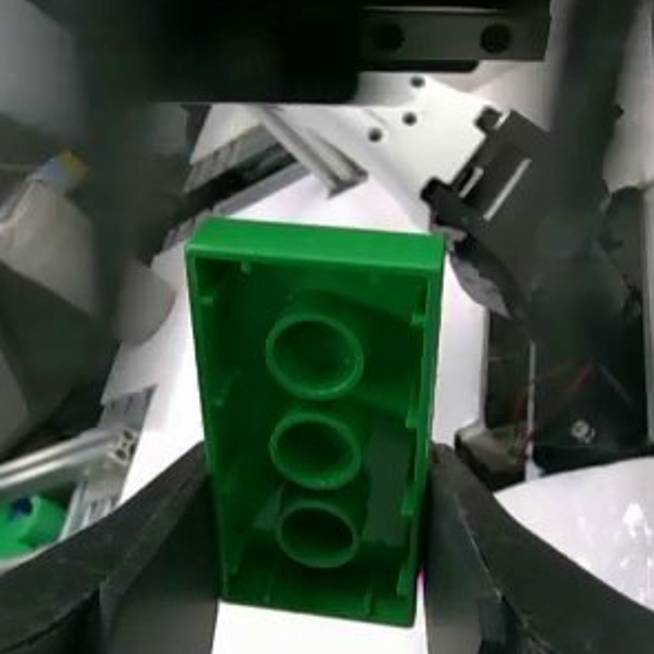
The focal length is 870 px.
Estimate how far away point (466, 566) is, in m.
0.096
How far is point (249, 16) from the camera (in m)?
0.156
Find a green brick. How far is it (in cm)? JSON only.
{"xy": [315, 318], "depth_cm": 11.4}
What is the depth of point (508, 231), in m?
0.431
